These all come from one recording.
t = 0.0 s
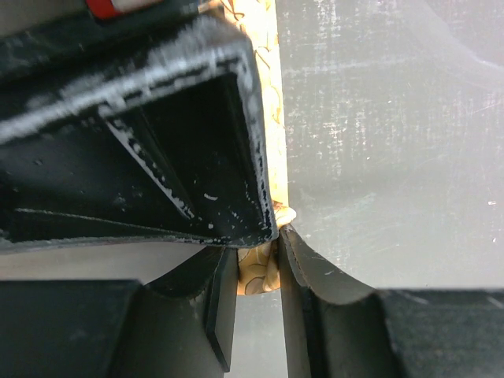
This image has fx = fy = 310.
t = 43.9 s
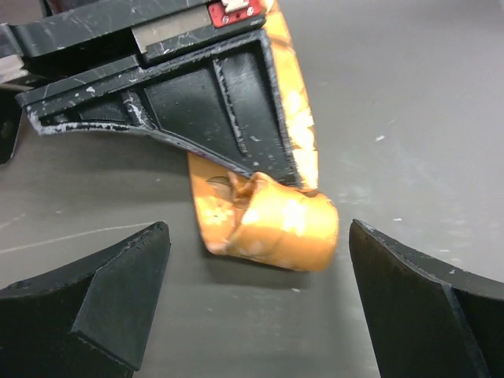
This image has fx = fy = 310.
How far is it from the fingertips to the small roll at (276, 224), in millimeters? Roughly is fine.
About 21 mm
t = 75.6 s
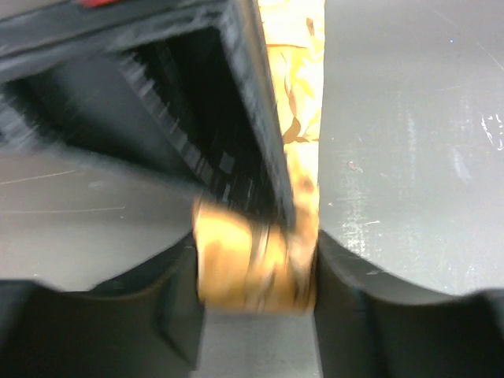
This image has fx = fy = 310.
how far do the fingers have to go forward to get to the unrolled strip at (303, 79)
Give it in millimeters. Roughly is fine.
About 45 mm
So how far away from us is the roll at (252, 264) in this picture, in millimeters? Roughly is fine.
About 107 mm
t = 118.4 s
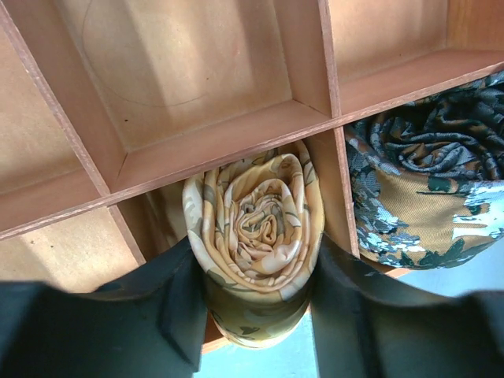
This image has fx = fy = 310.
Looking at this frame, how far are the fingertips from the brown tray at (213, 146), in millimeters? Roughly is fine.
About 50 mm
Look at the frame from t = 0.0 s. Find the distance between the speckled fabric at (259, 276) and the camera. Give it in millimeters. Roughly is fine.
About 141 mm
